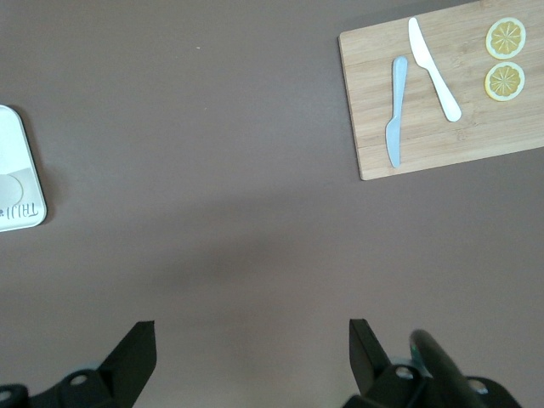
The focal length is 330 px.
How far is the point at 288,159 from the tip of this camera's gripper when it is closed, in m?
0.427

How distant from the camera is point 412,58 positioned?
0.523 m

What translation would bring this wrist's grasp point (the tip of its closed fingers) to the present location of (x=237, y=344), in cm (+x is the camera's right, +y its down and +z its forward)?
(-5.8, 20.6, 46.0)

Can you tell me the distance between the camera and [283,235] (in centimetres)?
58.7

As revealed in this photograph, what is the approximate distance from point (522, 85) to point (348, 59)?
28.1 centimetres

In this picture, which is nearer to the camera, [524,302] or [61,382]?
[61,382]

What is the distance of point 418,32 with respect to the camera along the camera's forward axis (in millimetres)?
518

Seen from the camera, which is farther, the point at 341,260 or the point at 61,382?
the point at 341,260

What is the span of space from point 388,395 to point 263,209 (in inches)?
19.42

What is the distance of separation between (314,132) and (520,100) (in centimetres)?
33.4

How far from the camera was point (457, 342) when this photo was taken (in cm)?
60.0

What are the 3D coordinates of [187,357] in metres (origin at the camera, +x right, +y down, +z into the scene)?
(-0.168, 0.295, 0.634)

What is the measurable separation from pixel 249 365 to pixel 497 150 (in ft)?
1.919

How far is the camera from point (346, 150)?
55.8 centimetres

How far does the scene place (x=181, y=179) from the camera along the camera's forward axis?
582 millimetres

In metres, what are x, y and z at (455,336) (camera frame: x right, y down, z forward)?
(0.333, 0.240, 0.599)

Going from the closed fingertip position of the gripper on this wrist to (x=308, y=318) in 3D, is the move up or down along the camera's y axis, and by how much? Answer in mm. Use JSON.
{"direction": "down", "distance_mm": 150}

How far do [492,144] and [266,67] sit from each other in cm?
39.5

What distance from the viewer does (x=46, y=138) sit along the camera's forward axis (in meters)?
0.583

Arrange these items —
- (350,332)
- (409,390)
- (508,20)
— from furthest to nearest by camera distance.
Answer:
(508,20) → (350,332) → (409,390)

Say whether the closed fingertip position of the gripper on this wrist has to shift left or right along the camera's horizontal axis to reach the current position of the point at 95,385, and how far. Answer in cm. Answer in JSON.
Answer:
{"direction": "left", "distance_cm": 4.4}

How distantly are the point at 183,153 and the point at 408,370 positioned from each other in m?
0.531

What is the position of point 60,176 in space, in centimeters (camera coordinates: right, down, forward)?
(-38.7, -5.3, 59.2)

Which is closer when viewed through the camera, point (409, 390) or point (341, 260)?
point (409, 390)

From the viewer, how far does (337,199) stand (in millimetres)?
572

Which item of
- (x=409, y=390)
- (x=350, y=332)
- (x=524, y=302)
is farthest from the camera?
(x=524, y=302)

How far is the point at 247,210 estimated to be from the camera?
1.914ft
